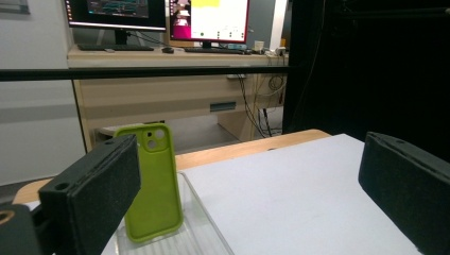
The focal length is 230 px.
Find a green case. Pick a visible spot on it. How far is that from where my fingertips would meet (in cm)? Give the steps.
Where the fingertips would meet: at (245, 142), depth: about 11.4 cm
Green case: at (154, 215), depth: about 31.7 cm
Forward = object depth - fingertip depth = 31.7 - 11.4 = 20.3 cm
Right of the fingertips: about -10.8 cm
Down from the fingertips: about 11.4 cm
Distance = sqrt(forward^2 + right^2 + down^2) = sqrt(20.3^2 + (-10.8)^2 + 11.4^2) = 25.7 cm
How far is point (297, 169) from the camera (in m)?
0.504
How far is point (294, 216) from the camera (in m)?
0.374
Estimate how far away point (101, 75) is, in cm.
99.1
